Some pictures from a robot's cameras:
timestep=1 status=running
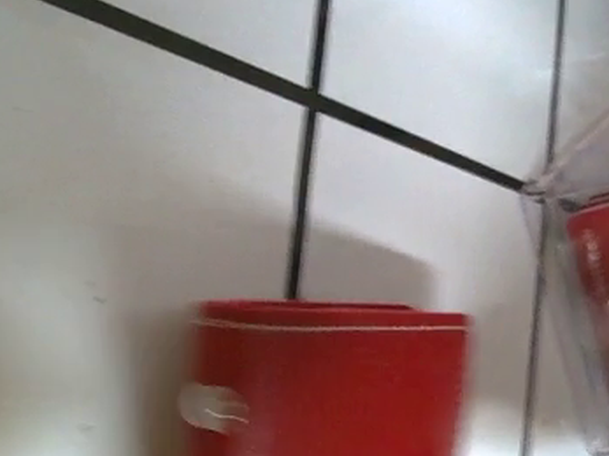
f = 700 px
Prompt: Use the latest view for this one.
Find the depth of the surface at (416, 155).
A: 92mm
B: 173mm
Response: B

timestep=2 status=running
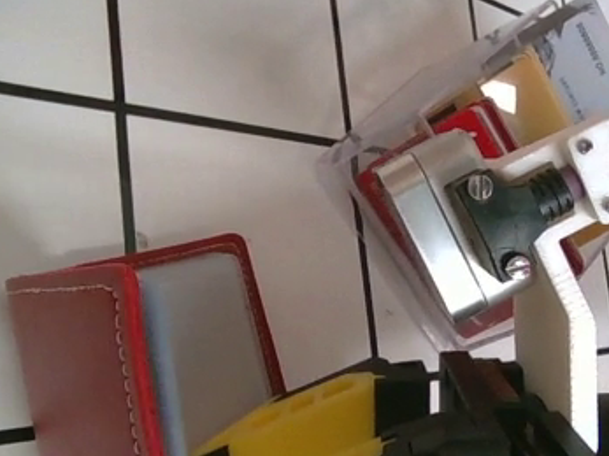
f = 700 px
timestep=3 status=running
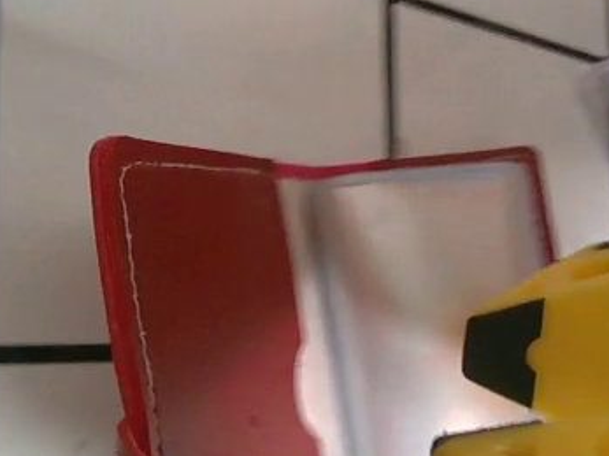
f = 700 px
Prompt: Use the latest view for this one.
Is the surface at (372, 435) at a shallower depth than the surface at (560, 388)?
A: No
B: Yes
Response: A

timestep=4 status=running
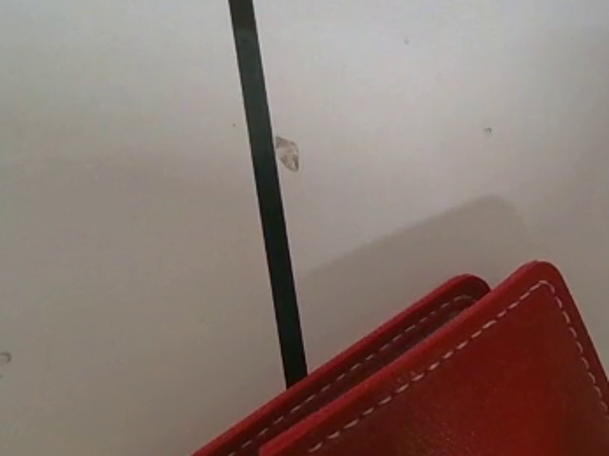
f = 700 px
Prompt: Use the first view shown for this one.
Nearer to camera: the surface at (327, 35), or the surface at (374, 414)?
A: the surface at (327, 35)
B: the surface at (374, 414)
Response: B

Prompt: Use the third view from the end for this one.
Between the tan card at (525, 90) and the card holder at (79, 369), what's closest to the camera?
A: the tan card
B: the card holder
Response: B

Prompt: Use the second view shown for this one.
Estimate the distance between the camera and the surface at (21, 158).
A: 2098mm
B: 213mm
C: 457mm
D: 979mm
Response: B

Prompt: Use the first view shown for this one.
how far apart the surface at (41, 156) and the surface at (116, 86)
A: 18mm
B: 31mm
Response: A

